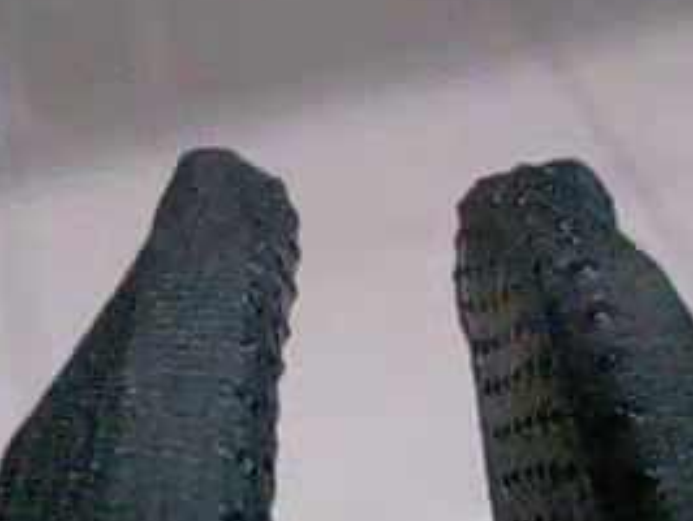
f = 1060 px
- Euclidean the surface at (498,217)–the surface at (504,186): 0.4 centimeters.
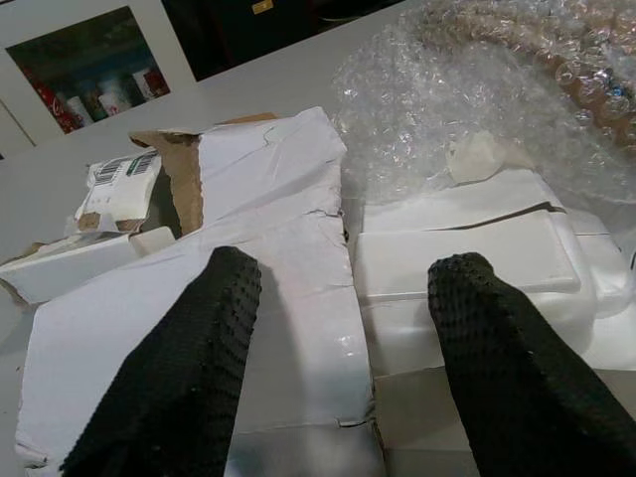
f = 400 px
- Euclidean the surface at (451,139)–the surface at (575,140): 3.6 centimeters.
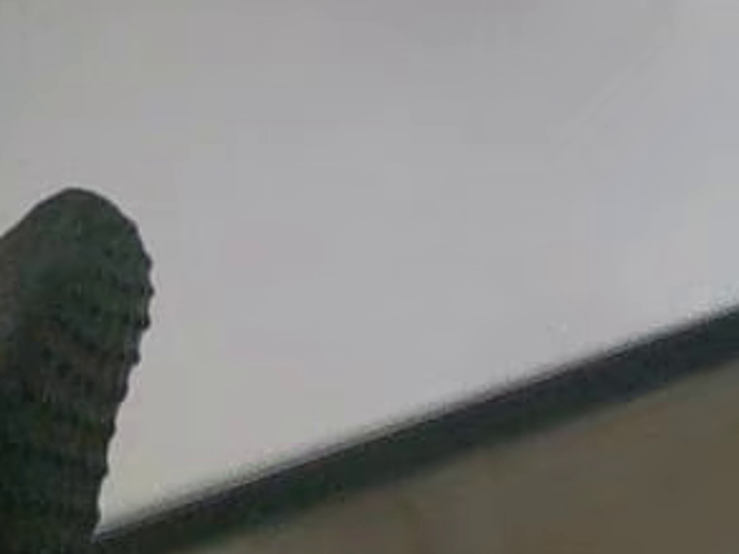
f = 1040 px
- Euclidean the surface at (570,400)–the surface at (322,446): 5.8 centimeters.
